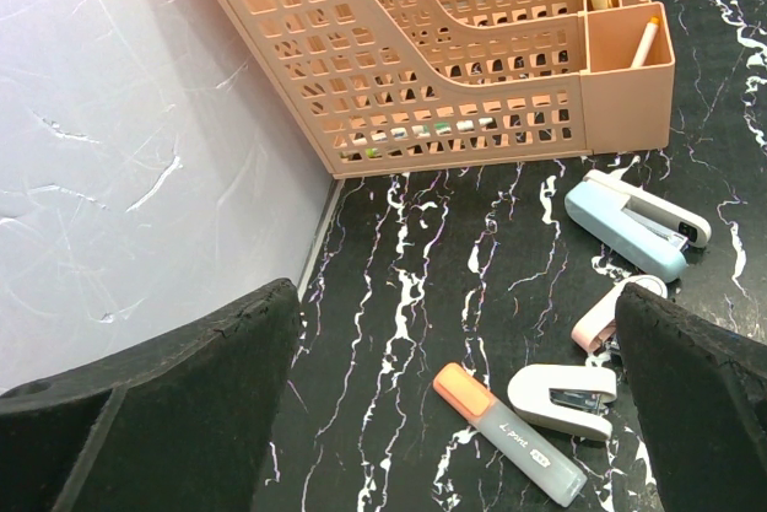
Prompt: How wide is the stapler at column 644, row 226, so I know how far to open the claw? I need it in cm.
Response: approximately 5.1 cm

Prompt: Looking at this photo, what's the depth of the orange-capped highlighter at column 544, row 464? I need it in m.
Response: approximately 0.317 m

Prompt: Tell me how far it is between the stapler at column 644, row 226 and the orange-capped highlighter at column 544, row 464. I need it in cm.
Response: approximately 18.0 cm

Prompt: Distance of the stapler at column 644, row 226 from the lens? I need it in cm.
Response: approximately 38.7 cm

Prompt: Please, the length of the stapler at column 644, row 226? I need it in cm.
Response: approximately 9.3 cm

